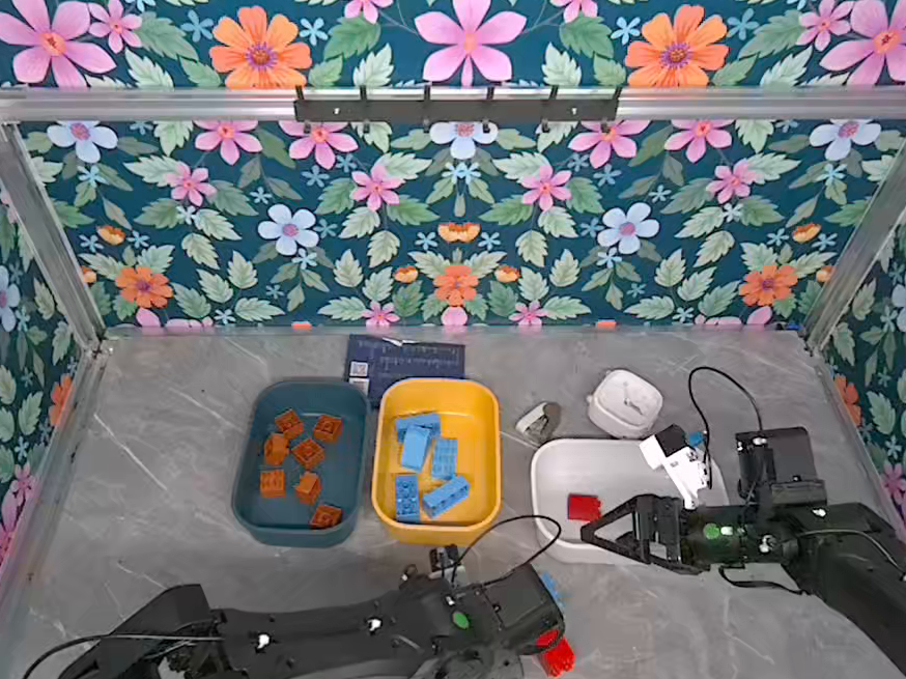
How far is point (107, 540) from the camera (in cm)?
98.2
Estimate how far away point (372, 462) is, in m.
0.990
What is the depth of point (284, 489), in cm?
101.0
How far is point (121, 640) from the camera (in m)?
0.479
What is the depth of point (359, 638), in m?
0.542
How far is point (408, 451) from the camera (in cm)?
105.2
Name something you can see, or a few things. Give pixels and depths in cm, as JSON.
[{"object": "small grey clip", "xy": [539, 424], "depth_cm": 108.5}, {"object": "dark blue card", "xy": [374, 362], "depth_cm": 116.3}, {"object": "white round device", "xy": [624, 404], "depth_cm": 108.6}]
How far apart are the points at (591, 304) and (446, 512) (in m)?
0.448
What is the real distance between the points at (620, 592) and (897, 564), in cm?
40.8
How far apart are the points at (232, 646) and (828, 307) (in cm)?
108.7
